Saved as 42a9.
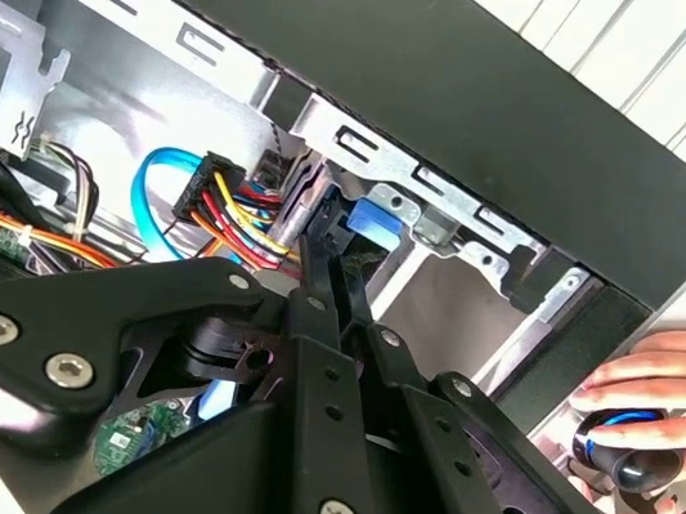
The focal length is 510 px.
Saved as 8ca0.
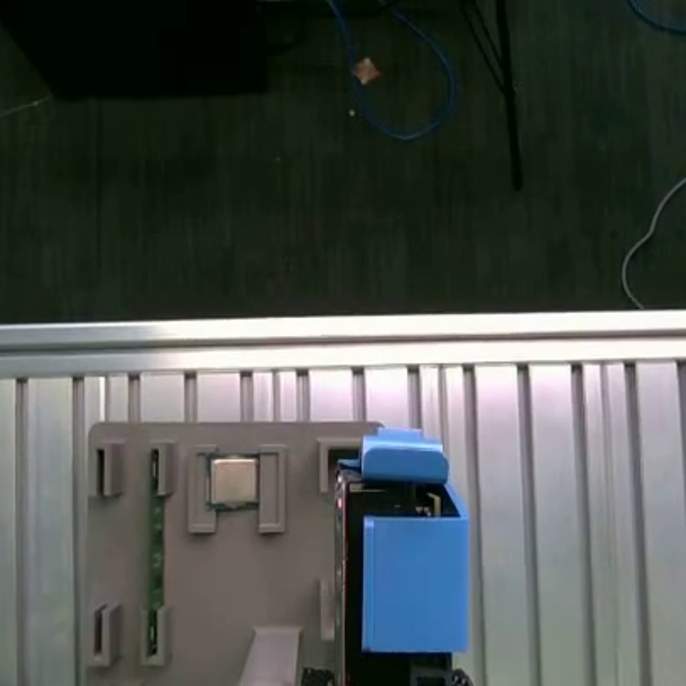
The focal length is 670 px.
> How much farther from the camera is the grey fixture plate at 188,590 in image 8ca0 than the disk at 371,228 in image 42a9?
0.30 metres
